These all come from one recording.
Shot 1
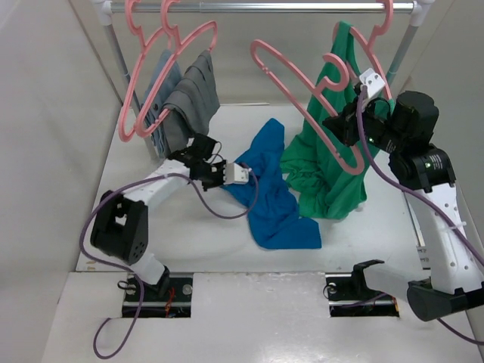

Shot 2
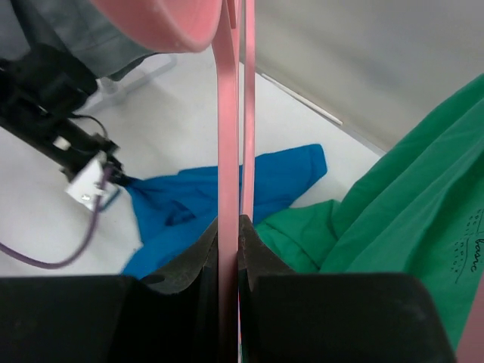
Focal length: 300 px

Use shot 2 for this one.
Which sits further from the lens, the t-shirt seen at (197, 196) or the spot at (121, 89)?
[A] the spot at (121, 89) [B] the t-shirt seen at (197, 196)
A
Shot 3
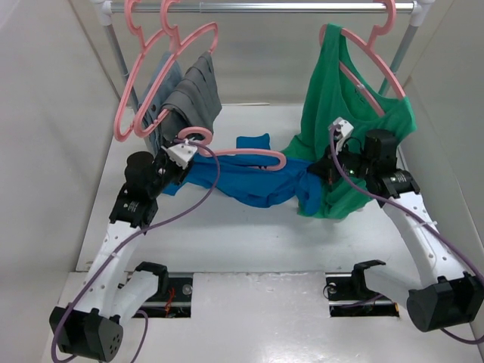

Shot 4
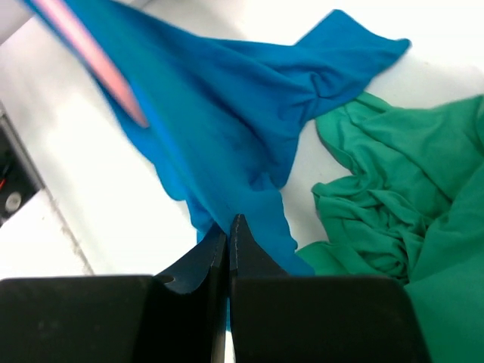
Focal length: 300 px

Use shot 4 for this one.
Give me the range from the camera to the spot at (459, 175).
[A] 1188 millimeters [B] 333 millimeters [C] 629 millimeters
B
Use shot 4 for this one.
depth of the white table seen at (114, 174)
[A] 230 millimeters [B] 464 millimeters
B
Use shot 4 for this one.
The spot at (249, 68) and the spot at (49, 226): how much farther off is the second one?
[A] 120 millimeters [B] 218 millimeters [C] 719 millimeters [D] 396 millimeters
A
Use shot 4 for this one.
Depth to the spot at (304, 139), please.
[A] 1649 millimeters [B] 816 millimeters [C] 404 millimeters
C
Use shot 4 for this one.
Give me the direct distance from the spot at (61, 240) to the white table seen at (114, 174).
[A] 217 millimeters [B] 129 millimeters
B
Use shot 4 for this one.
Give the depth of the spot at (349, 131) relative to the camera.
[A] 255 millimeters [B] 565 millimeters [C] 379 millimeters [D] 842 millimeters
C
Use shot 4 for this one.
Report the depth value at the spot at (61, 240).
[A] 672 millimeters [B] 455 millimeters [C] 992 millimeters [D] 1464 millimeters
B
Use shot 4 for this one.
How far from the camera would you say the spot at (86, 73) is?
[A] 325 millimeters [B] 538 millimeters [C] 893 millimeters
B
